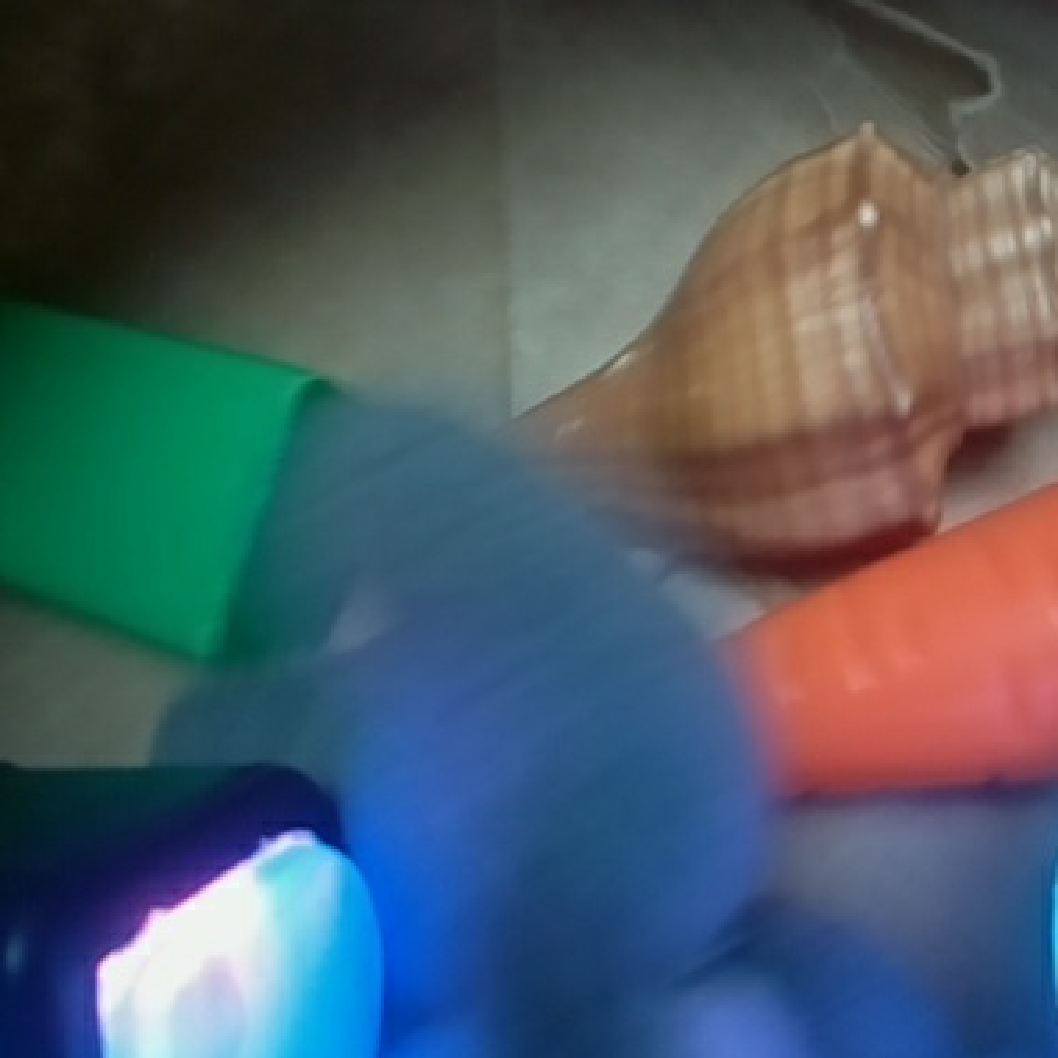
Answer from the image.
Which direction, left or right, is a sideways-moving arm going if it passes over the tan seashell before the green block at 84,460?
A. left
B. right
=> A.
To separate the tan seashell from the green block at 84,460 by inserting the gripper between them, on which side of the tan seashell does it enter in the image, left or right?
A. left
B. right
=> A.
